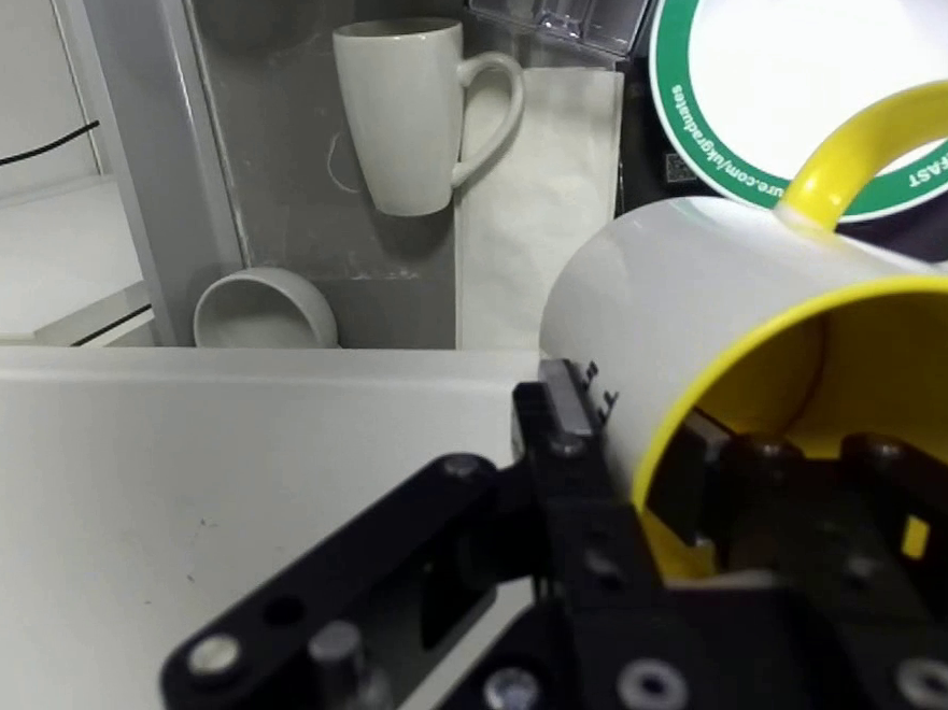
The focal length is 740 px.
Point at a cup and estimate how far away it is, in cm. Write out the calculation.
Location: (262, 312)
Opposite edges: (196, 307), (330, 307)
Apparent size = 330 − 196 = 134 px
True size ≈ 9.2 cm
Distance from the camera = focal length × true size / apparent size = 740 × 9.2 / 134 = 50.8 cm
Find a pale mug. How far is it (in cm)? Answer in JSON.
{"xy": [404, 119], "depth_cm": 40.0}
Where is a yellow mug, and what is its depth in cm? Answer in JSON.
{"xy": [773, 279], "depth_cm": 12.2}
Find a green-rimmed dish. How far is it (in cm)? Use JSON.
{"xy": [861, 31], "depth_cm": 34.2}
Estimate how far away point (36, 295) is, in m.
0.529
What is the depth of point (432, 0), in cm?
43.1
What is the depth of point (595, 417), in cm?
13.9
